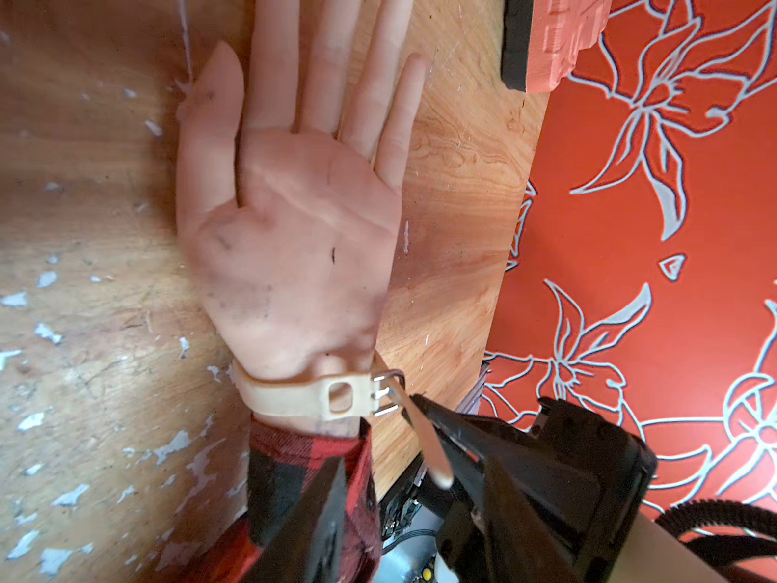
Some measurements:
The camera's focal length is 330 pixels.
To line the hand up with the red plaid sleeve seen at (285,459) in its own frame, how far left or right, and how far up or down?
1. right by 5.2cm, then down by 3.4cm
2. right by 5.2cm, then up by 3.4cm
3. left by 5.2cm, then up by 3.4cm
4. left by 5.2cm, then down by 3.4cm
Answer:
4. left by 5.2cm, then down by 3.4cm
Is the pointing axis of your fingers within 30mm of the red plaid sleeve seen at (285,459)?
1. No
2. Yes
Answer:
1. No
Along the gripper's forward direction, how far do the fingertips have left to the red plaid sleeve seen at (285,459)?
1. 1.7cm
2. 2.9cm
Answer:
2. 2.9cm
